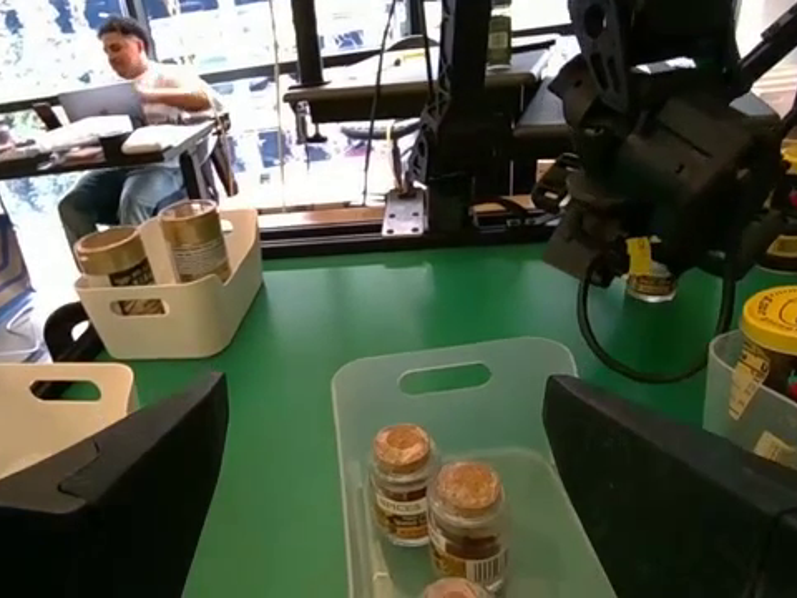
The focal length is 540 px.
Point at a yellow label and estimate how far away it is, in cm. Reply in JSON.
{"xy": [754, 364], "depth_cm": 27.5}
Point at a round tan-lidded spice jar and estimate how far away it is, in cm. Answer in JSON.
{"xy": [404, 464], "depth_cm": 27.4}
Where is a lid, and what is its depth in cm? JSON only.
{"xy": [794, 316], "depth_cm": 26.1}
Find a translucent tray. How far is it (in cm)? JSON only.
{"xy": [480, 421], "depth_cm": 34.3}
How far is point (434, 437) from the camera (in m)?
0.347
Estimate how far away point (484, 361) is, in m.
0.325
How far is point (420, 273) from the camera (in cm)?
60.3
